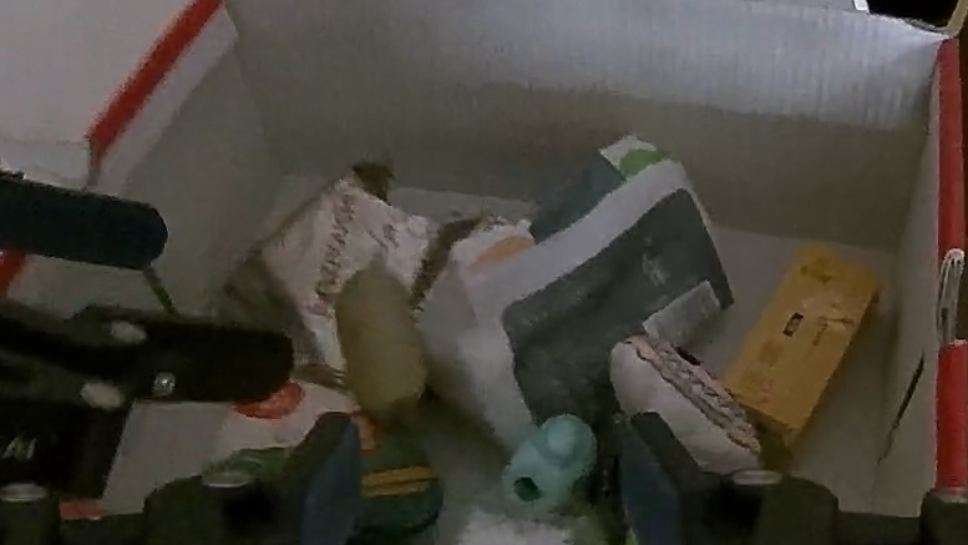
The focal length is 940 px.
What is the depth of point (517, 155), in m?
0.371
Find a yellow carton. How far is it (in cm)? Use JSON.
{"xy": [800, 334], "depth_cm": 29.2}
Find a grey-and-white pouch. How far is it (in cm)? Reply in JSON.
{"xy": [612, 279], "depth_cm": 30.6}
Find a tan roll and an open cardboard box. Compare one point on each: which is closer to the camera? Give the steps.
Tan roll: pixel (383, 334), depth: about 29.4 cm
Open cardboard box: pixel (574, 77), depth: about 33.5 cm
Comparison: 29.4 < 33.5
Closer to the camera: tan roll
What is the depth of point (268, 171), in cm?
41.0
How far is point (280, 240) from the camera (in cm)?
34.0
